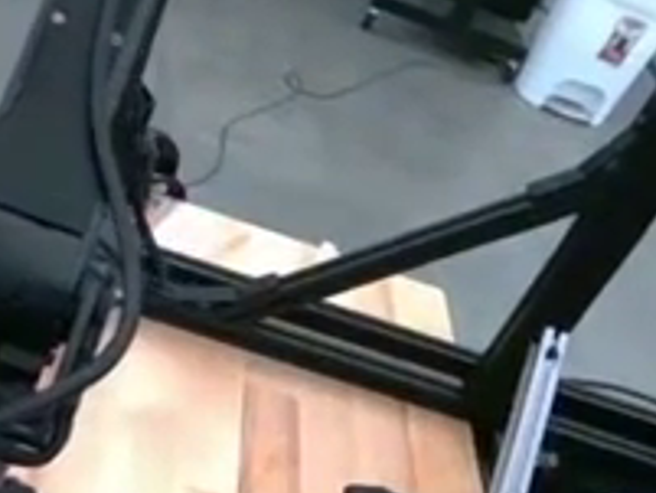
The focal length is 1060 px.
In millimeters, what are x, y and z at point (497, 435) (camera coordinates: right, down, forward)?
(132, 153, 884)

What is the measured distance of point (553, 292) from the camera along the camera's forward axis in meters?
0.829

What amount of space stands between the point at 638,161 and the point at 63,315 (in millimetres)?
508

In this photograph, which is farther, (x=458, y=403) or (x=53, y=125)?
(x=458, y=403)

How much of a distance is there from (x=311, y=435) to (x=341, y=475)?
38mm

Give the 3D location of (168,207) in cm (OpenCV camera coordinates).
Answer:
(-14.6, -3.6, 96.1)

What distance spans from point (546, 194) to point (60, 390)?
0.497 m

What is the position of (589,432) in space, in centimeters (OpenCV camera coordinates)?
(20.9, 15.5, 92.2)

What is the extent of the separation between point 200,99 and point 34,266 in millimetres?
2913

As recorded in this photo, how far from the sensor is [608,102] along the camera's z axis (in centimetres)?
418.3

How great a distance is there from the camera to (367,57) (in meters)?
3.975

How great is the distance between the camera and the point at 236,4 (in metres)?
3.909

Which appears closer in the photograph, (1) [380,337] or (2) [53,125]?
(2) [53,125]

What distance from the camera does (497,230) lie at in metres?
0.798

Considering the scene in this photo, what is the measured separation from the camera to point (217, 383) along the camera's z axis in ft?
2.615

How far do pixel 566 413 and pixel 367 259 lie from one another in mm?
247

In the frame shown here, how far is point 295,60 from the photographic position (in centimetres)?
371.2

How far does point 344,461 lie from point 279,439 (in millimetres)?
52

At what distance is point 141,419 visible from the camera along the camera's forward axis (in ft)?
2.396

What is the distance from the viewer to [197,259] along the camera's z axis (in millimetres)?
919
